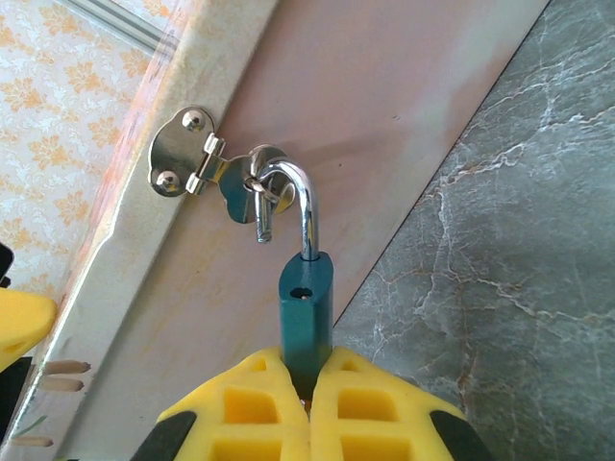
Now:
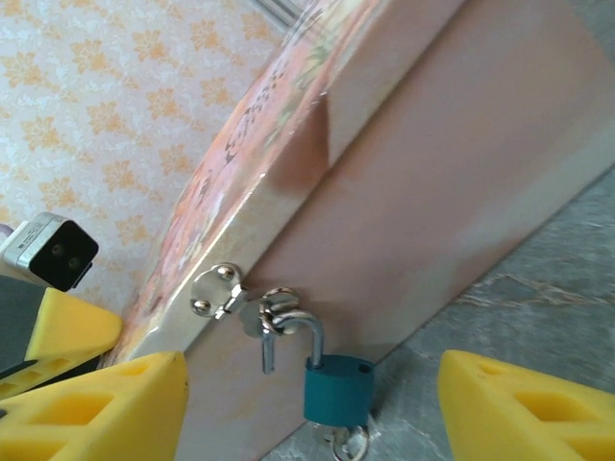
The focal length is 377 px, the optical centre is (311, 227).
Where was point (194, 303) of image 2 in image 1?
moved
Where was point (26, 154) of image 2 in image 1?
out of view
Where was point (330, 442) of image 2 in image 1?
hidden
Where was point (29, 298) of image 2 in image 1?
out of view
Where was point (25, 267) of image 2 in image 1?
out of view
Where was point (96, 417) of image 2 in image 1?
on the gripper
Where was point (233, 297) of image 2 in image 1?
moved
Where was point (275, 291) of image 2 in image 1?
moved
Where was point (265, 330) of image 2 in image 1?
moved
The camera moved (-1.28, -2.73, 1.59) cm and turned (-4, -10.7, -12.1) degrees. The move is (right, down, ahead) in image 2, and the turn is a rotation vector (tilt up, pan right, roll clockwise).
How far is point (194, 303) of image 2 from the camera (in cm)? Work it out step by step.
Match in image 1: it moved, so can't triangulate
Depth ≈ 11.8 cm
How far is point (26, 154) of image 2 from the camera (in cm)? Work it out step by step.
Match in image 1: out of view, so can't triangulate
Depth ≈ 57.8 cm
